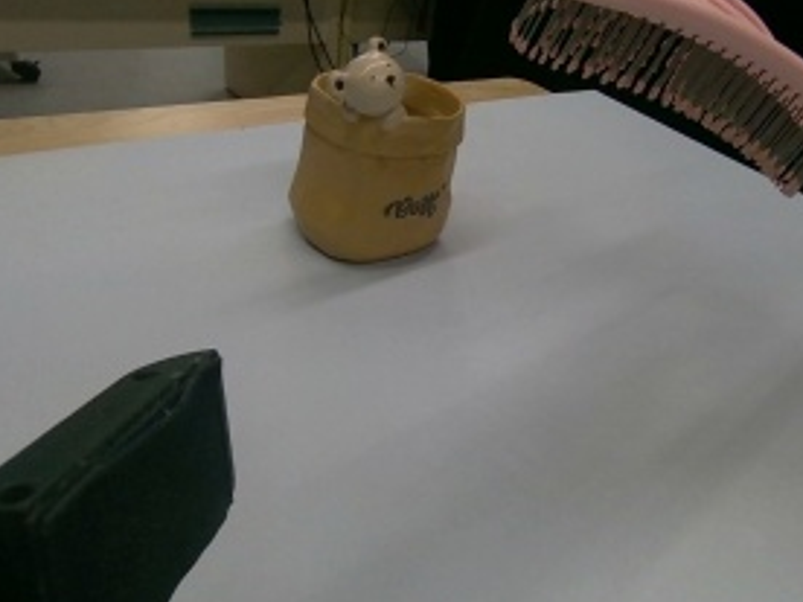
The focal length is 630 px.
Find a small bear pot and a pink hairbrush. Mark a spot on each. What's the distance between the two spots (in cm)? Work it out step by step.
Small bear pot: pixel (373, 173), depth ≈ 29.5 cm
Pink hairbrush: pixel (667, 42), depth ≈ 18.1 cm
Difference across the image ≈ 10.2 cm
Depth difference = 29.5 - 18.1 = 11.4 cm
Distance = sqrt(difference across the image^2 + depth difference^2) = sqrt(10.2^2 + 11.4^2) = 15.3 cm
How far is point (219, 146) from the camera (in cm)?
40.1
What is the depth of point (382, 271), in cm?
32.7
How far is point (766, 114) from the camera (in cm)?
19.4
